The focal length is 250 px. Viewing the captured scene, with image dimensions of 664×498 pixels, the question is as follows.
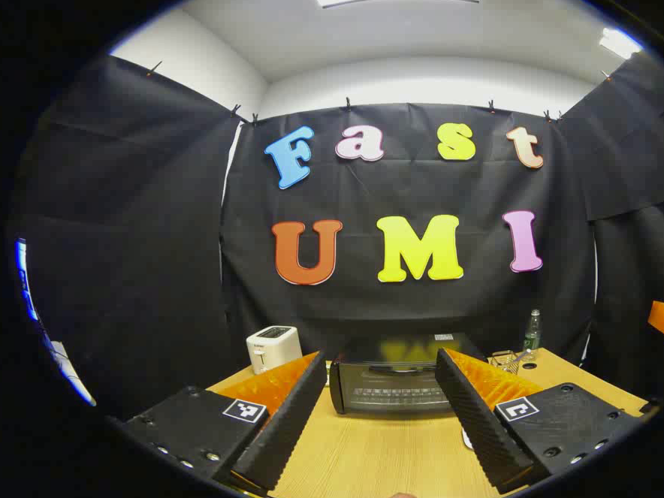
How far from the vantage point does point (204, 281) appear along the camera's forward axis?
909mm

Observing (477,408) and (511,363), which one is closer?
(477,408)

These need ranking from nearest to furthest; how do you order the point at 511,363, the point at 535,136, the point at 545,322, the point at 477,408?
the point at 477,408 → the point at 511,363 → the point at 545,322 → the point at 535,136

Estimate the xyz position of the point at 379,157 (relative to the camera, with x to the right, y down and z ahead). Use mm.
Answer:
(198, -469, 993)

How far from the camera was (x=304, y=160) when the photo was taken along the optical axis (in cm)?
105.9

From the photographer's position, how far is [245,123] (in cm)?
112.8

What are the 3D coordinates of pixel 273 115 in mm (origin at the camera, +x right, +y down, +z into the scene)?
(-412, -915, 1239)

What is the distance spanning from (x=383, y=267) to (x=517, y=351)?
713 millimetres

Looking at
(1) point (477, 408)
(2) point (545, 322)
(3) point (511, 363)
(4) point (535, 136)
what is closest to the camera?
(1) point (477, 408)

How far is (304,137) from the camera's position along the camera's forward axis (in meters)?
1.078

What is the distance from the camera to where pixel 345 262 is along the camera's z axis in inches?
37.55

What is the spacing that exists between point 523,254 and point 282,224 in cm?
102.5

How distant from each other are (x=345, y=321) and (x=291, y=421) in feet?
2.857

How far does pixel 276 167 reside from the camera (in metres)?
1.086

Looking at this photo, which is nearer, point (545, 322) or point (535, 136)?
point (545, 322)

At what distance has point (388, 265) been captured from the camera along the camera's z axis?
35.97 inches

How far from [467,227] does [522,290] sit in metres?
0.383

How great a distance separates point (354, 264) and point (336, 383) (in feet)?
1.917

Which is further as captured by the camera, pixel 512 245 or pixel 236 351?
pixel 236 351

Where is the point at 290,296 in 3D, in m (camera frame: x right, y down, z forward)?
(-0.179, 0.220, 0.975)

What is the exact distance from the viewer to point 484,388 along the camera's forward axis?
0.074 meters

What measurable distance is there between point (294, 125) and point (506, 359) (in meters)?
1.463

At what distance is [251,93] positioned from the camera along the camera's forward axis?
4.022 feet
